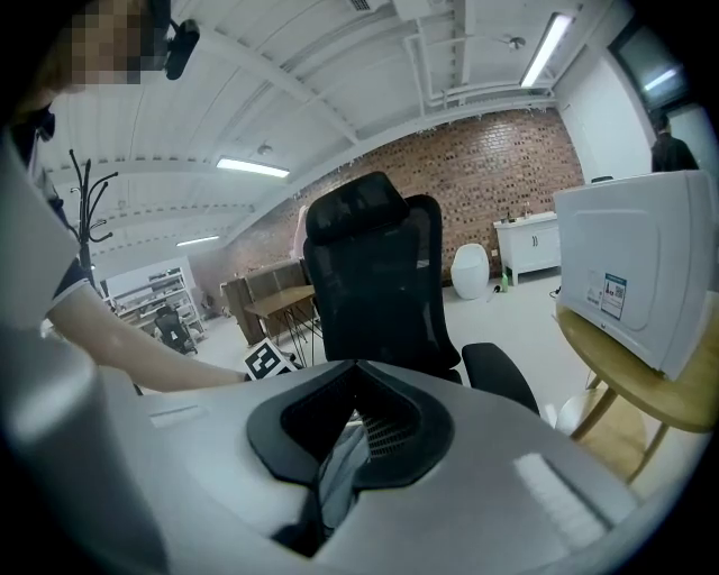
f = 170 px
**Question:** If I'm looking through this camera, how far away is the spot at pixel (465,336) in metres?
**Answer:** 1.35 m from the camera.

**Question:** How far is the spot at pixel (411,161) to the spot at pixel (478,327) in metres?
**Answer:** Looks like 2.39 m.

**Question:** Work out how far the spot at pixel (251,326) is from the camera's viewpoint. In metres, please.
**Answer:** 1.92 m or so.

